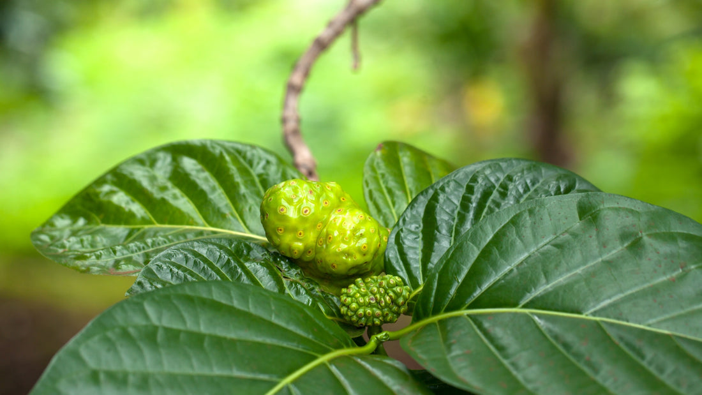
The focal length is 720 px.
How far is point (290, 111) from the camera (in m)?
0.577
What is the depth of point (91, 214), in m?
0.440
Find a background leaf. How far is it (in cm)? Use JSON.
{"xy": [162, 205], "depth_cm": 44.2}
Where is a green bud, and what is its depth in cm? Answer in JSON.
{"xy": [374, 300], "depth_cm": 34.8}
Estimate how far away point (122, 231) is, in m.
0.436
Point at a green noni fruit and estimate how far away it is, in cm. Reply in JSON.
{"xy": [323, 231], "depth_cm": 36.5}
